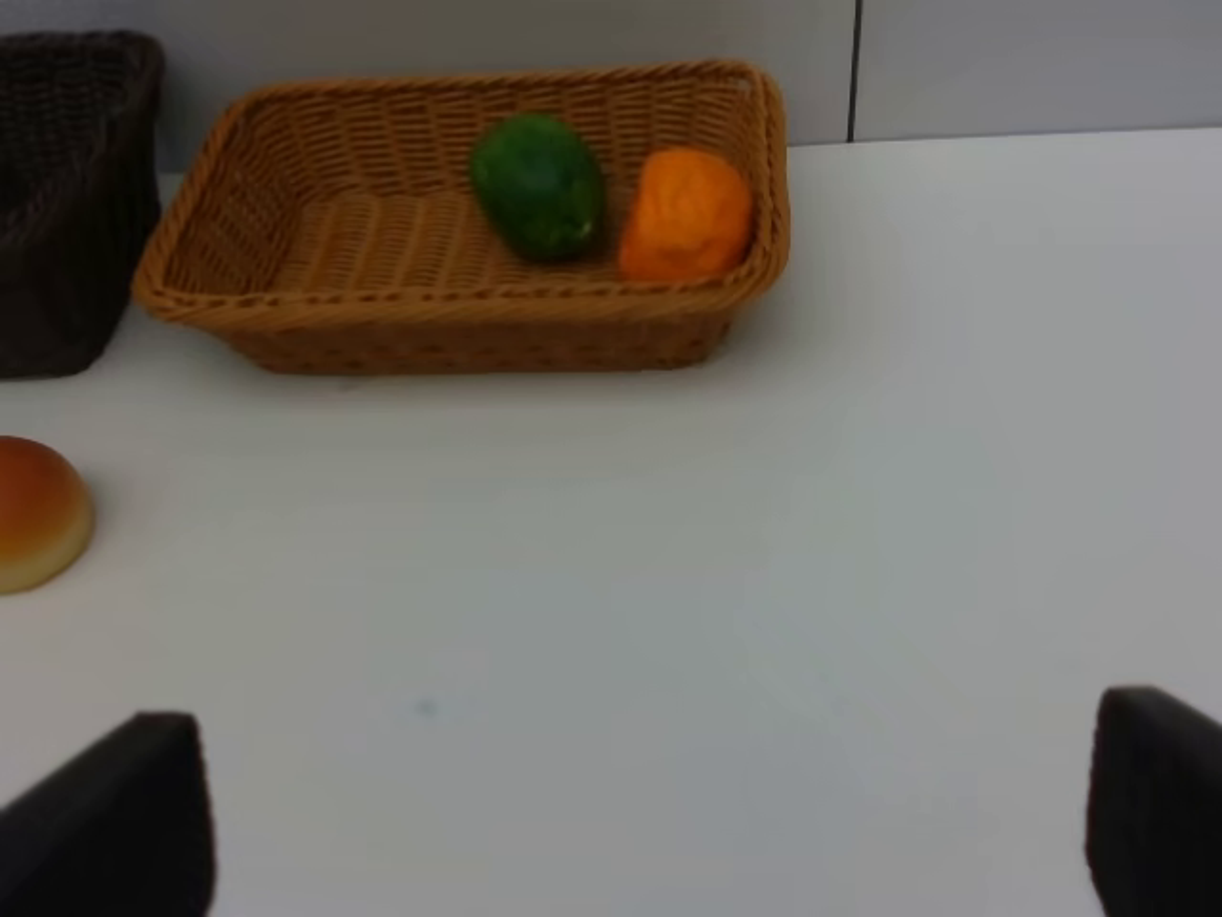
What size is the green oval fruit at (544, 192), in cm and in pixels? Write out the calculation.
Actual size: about 7.8 cm
Edge pixels: (503, 123), (581, 252)
Apparent size = sqrt((581 - 503)^2 + (252 - 123)^2) = 151 px
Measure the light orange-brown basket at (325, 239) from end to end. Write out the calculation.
Actual size: about 30.3 cm
Edge pixels: (148, 243), (787, 209)
Apparent size = sqrt((787 - 148)^2 + (243 - 209)^2) = 640 px
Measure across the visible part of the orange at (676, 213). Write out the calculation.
Actual size: about 5.9 cm
Edge pixels: (631, 213), (751, 213)
Apparent size = 751 - 631 = 120 px
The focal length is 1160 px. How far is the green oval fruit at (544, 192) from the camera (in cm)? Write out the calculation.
Distance from the camera = focal length * actual size / apparent size = 1160 * 7.8 / 151 = 59.9 cm
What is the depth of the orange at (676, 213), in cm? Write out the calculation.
Distance from the camera = focal length * actual size / apparent size = 1160 * 5.9 / 120 = 57.0 cm
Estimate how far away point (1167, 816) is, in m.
0.10
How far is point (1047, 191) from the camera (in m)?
0.65
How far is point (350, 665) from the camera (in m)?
0.47
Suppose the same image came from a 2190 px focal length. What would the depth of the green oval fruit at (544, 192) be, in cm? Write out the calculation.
Distance from the camera = focal length * actual size / apparent size = 2190 * 7.8 / 151 = 113.1 cm
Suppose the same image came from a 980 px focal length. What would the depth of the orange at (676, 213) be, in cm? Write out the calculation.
Distance from the camera = focal length * actual size / apparent size = 980 * 5.9 / 120 = 48.2 cm
